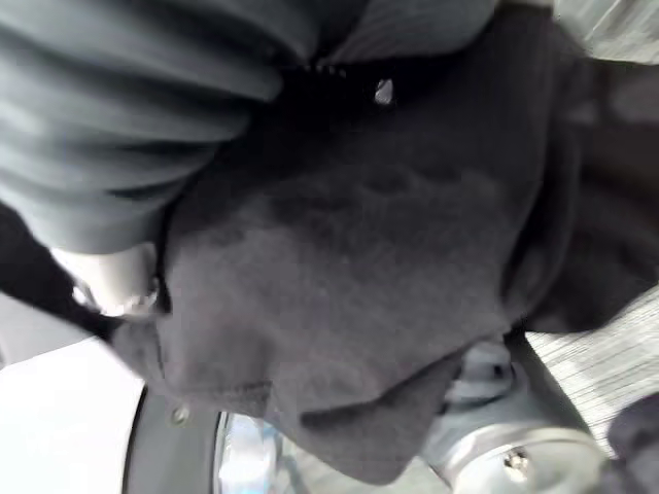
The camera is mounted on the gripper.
What distance separates the spot at <441, 344> from the camera? No need to be exact. -> 3 inches.
I'd like the distance from the camera to the spot at <607, 193>. No need to be exact. -> 5 inches.
What is the Euclidean distance between the spot at <224, 181> and the spot at <575, 73>? No need to be exact. -> 6 inches.
Out of the spot at <116, 187> and the spot at <575, 73>, which is closer in? -> The spot at <116, 187>.
